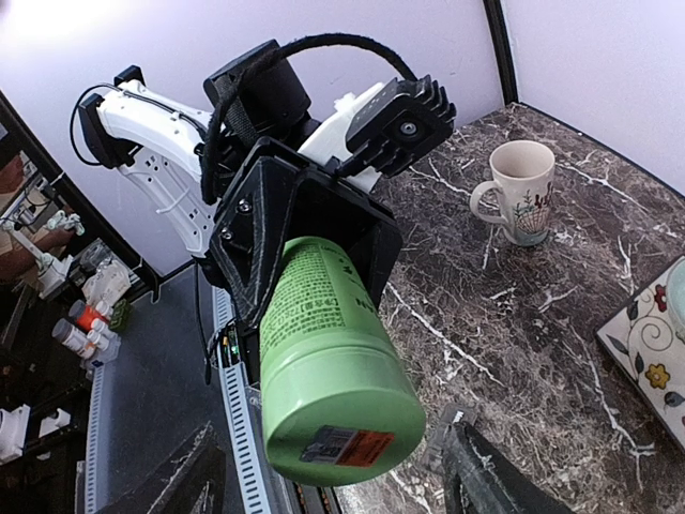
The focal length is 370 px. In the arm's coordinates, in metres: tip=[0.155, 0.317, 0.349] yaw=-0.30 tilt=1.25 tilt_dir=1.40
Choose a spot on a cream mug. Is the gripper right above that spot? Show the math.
Cream mug: pixel (523, 193)
Spot straight below the gripper: (334, 444)
Gap right in the image ≈ 0.180 m
Gap up in the image ≈ 0.335 m
Image right, in the arm's axes = (cos(yaw), sin(yaw)) = (cos(-0.30), sin(-0.30)) = (0.955, -0.296)
Image up, in the arm's axes = (-sin(yaw), cos(yaw)) = (0.296, 0.955)
Move = gap right × image right + gap up × image up = 0.180 × (0.955, -0.296) + 0.335 × (0.296, 0.955) = (0.271, 0.267) m
New position = tip + move = (0.155, 0.317) + (0.271, 0.267) = (0.426, 0.584) m
Length of the move = √(0.271² + 0.267²) = 0.380 m
Lined up (within 0.02 m)? 0.380 ≥ 0.02, so no
